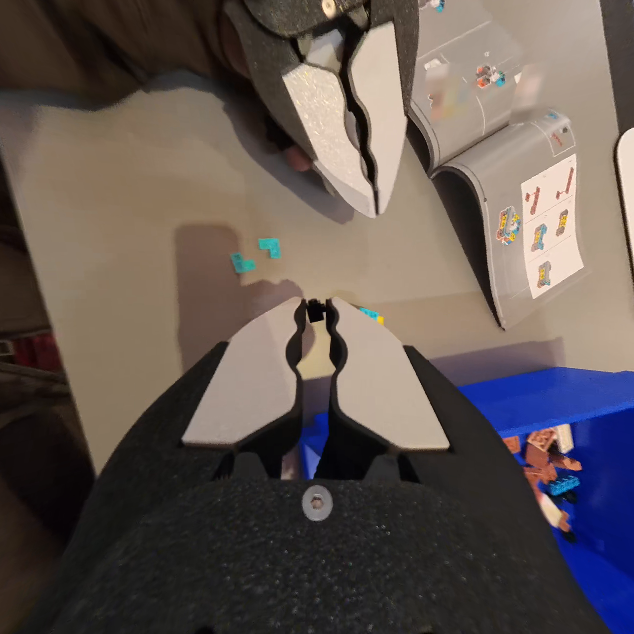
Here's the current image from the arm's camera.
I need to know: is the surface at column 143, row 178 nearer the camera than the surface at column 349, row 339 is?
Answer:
Nope
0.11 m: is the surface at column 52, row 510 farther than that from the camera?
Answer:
Yep
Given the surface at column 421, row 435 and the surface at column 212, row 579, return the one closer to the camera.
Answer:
The surface at column 212, row 579
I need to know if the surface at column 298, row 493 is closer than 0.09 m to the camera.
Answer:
Yep
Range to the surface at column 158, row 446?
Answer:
Approx. 0.062 m
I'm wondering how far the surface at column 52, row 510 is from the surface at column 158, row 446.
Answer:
Approx. 0.221 m
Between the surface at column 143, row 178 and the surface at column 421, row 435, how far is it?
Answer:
Approx. 0.250 m
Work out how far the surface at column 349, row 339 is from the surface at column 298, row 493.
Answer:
Approx. 0.056 m
